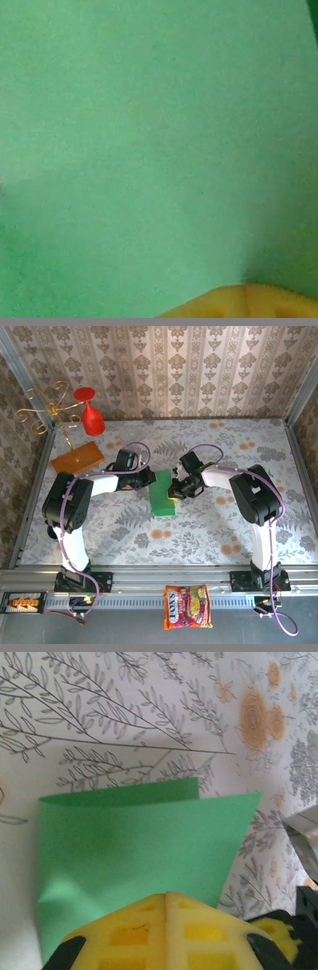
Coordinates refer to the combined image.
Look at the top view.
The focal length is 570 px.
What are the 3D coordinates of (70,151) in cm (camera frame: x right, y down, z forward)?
(-1.7, -0.2, 11.6)

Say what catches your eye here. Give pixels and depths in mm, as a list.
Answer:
- paper (144, 40): 86 mm

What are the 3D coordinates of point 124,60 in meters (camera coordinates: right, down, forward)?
(-0.005, -0.016, 0.092)

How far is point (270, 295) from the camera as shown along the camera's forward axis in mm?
85

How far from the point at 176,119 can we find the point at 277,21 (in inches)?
1.04

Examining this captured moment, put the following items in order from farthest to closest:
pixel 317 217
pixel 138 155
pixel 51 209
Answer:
pixel 51 209 > pixel 138 155 > pixel 317 217

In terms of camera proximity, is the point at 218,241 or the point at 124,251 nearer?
the point at 218,241

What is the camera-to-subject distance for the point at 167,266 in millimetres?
106

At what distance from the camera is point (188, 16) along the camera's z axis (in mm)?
77

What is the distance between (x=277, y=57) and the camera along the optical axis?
0.226 feet

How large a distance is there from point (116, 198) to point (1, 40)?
4.1 cm

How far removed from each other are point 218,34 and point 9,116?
0.228ft

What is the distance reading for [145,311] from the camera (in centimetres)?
11.8

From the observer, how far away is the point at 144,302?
0.117 m

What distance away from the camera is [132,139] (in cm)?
9.8

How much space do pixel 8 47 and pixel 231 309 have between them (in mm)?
71

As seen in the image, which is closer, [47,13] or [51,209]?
[47,13]

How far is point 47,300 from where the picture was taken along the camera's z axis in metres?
0.151
